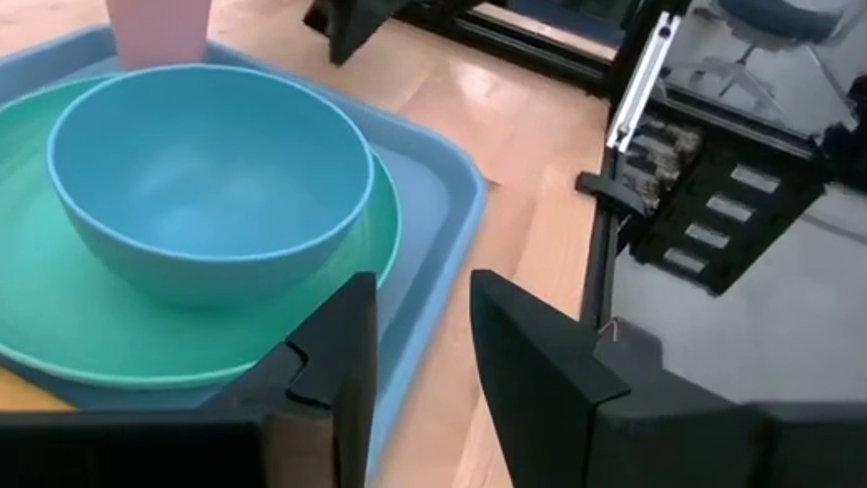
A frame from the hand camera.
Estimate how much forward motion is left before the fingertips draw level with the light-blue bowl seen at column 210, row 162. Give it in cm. 22.2 centimeters
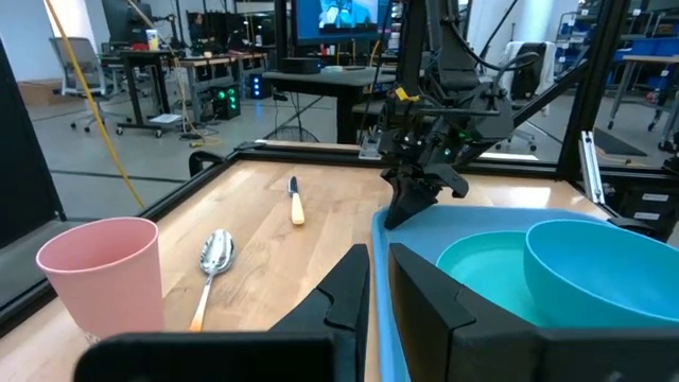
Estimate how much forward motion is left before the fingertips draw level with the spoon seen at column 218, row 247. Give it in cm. 28.0 centimeters
